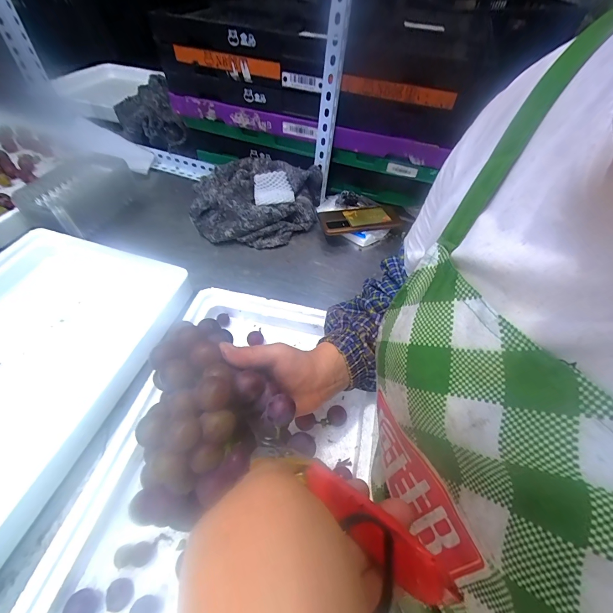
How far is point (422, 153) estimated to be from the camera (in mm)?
546

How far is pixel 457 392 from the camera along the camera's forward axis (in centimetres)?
18.0

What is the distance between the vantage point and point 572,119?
162 mm

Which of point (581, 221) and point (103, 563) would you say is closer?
point (581, 221)

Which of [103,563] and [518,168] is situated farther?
[103,563]

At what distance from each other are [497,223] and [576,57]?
9.3 cm

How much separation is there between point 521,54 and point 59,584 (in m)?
1.99

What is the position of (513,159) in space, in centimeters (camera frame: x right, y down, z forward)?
(12.8, -9.1, 18.6)

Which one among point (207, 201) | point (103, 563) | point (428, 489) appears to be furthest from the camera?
point (207, 201)

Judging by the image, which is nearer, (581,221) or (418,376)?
(581,221)

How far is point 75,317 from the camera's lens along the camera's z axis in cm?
47.2

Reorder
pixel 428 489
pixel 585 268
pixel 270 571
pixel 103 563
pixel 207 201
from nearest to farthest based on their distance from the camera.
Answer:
pixel 270 571
pixel 585 268
pixel 428 489
pixel 103 563
pixel 207 201

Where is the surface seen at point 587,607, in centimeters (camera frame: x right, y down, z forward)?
(10.6, 11.4, 11.4)

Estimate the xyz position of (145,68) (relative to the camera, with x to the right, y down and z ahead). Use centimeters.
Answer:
(-56.7, -83.9, 106.1)

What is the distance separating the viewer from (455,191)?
0.23 m

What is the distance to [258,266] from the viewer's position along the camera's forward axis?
57.7cm

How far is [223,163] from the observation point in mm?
707

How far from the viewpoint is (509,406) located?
0.506 feet

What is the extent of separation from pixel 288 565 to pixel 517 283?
0.562 feet

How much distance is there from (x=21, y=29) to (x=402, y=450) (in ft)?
3.41

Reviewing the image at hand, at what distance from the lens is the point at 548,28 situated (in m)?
1.23

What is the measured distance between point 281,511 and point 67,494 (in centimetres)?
39.8

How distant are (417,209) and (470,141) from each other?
0.45 meters
